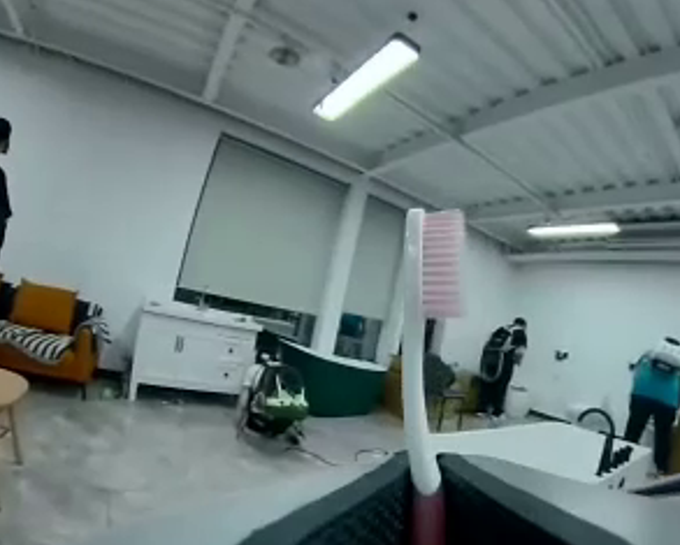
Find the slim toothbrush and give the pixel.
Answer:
[418, 418]

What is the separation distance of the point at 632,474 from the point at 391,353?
322.3 centimetres

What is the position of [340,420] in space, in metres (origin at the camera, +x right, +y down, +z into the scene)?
(-0.036, 1.439, 3.261)

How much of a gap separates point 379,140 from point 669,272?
3833 mm

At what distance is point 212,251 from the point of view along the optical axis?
3.496 m

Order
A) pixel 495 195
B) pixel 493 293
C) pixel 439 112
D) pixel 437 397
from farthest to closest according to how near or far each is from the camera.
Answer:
1. pixel 493 293
2. pixel 495 195
3. pixel 437 397
4. pixel 439 112

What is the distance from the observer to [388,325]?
14.689 ft

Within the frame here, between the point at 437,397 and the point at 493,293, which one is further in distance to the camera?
the point at 493,293

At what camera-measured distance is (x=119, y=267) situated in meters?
3.053

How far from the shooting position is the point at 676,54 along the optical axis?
116.3cm

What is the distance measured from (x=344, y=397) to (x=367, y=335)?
123.8 cm

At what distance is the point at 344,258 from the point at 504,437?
9.062 ft

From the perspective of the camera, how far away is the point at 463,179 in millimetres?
3855

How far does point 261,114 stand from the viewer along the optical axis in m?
3.358

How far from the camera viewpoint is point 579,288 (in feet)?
13.601

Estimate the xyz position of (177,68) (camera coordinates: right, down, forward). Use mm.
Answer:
(-1561, -1859, 2970)

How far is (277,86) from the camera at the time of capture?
9.810 ft

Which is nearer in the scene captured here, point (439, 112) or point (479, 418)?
point (439, 112)
